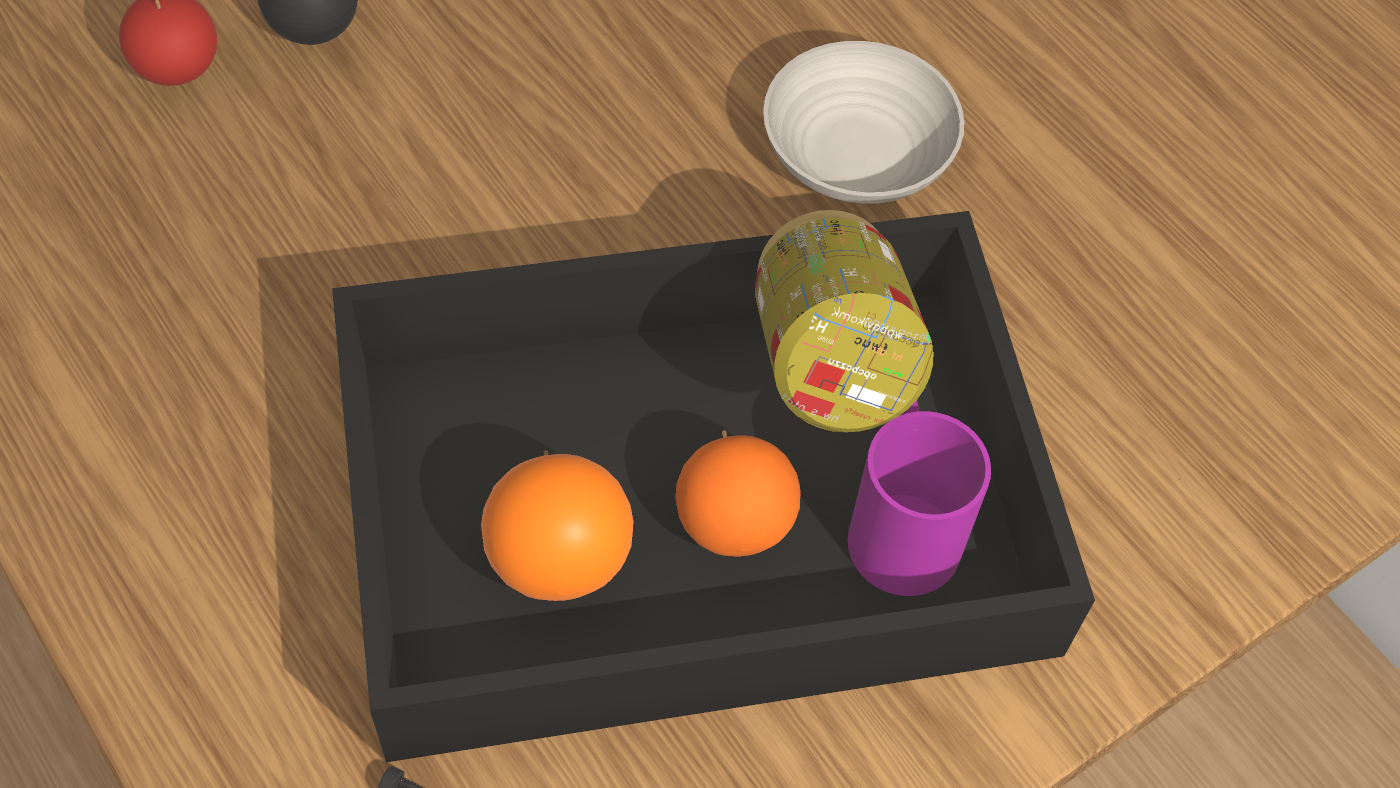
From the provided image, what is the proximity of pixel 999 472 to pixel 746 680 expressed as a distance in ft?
0.686

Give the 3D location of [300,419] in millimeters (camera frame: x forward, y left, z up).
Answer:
(1057, 239, -15)

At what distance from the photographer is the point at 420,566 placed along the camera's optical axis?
1.006 meters

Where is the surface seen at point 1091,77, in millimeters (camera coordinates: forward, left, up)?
(1226, -271, 219)

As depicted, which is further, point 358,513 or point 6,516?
point 6,516

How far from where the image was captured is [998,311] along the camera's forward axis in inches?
40.47

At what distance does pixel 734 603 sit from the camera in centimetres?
100.3

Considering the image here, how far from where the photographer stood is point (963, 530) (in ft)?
3.137

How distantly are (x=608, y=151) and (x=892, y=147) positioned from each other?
18.9 centimetres

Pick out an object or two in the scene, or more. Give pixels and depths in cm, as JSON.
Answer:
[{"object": "jar", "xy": [841, 323], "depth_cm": 92.1}, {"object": "mug", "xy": [920, 481], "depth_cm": 102.3}]

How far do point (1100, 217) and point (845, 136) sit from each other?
176 millimetres

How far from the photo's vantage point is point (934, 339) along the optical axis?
1103mm

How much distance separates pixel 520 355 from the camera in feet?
3.555

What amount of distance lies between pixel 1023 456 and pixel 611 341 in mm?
265

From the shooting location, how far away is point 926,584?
999mm

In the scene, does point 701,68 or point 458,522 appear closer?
point 458,522

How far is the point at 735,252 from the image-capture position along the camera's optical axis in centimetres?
104.2
